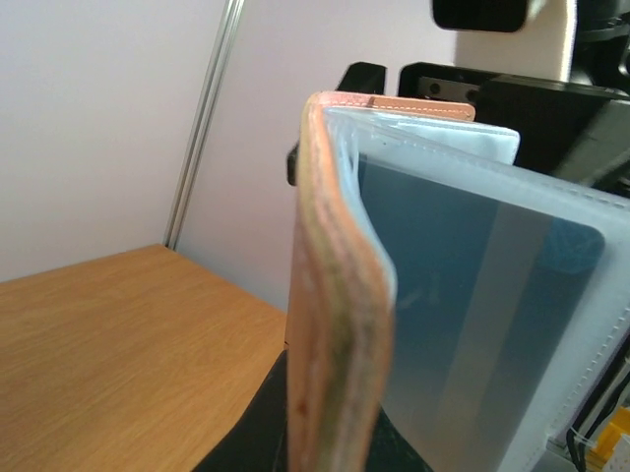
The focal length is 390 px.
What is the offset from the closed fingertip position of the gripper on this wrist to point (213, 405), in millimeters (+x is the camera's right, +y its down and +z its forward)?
(-147, 222, 472)

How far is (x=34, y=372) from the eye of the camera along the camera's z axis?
0.514 m

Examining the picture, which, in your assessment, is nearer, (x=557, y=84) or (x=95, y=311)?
(x=557, y=84)

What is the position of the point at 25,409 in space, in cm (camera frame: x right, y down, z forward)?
(-34.7, 21.4, 46.2)

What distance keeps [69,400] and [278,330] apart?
40.1cm

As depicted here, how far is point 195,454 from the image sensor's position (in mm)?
484

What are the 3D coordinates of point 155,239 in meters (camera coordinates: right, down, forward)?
(-0.399, 0.016, 0.977)

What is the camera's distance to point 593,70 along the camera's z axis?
222mm

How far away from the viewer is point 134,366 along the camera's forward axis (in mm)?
583

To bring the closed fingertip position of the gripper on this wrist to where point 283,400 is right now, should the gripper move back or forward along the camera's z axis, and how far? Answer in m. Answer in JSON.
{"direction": "back", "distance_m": 0.028}

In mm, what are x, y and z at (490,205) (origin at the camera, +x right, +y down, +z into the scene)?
(37, -6, 79)

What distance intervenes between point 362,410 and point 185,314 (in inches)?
29.48

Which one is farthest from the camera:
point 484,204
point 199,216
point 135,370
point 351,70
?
point 199,216

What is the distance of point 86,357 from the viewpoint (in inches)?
22.33

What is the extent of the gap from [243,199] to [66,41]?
1.507 ft

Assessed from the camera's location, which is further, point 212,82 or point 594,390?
point 212,82

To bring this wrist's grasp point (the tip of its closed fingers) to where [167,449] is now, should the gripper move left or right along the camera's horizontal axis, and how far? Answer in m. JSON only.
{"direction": "left", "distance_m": 0.181}

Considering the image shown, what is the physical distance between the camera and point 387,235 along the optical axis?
87mm

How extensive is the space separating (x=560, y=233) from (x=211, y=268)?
97.6 centimetres

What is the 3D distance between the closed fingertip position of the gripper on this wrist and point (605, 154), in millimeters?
117

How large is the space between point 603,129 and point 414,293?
10.4cm

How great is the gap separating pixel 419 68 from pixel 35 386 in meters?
0.582

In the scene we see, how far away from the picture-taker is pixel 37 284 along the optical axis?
0.678m

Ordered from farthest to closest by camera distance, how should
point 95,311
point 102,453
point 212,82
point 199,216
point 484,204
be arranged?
1. point 199,216
2. point 212,82
3. point 95,311
4. point 102,453
5. point 484,204

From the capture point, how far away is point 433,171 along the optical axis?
0.262 feet

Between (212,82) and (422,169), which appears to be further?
(212,82)

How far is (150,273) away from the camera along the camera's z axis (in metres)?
0.845
